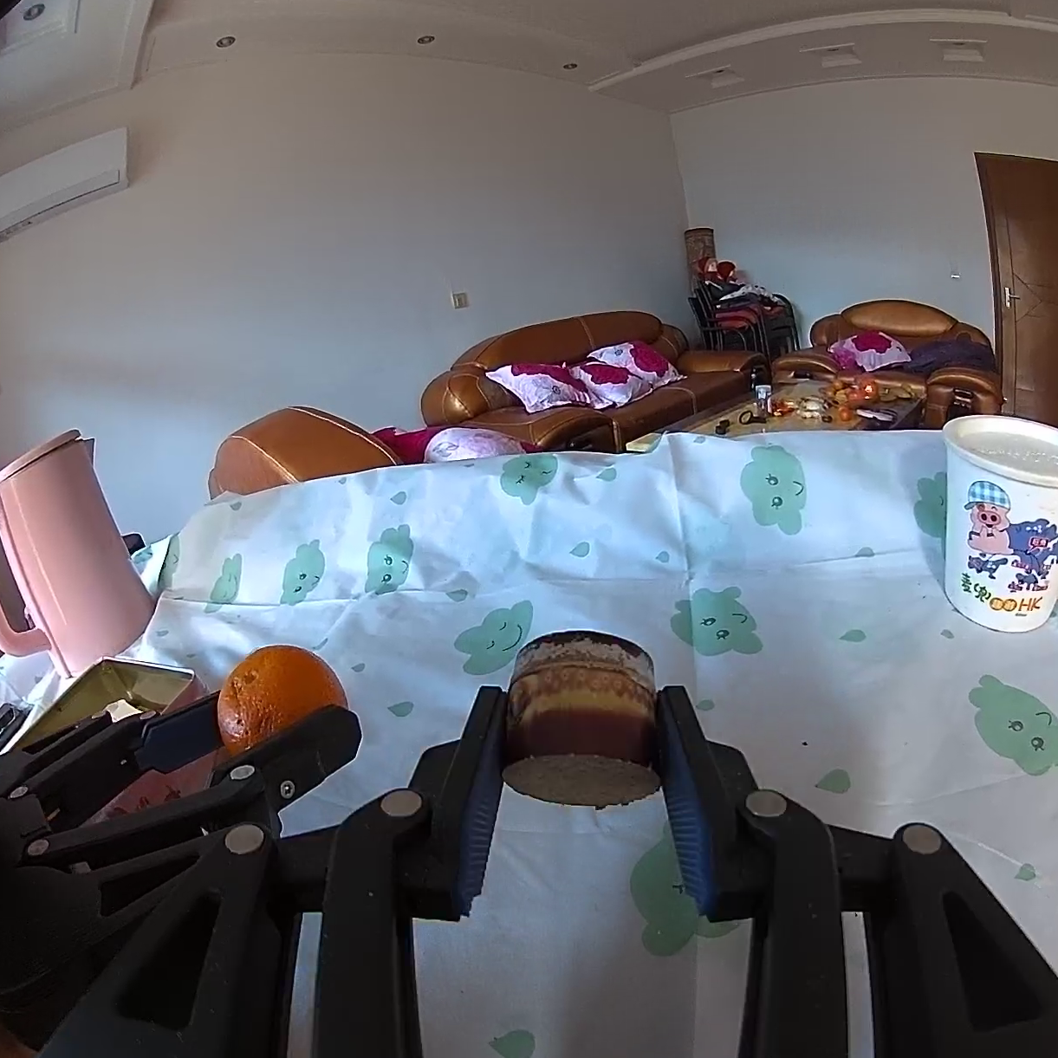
In terms of distance to the camera, between the brown layered cake at 582,714 and the cartoon mug at 1005,532 the larger belongs to the cartoon mug.
The physical width of the brown layered cake at 582,714 comes out to 0.031 m.
